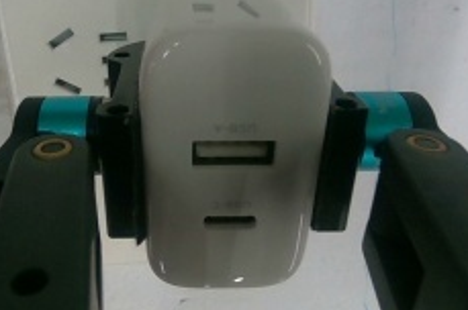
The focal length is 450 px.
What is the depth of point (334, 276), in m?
0.185
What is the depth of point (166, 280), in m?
0.096
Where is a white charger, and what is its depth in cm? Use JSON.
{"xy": [236, 68], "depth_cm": 7.7}
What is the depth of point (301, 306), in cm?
19.0
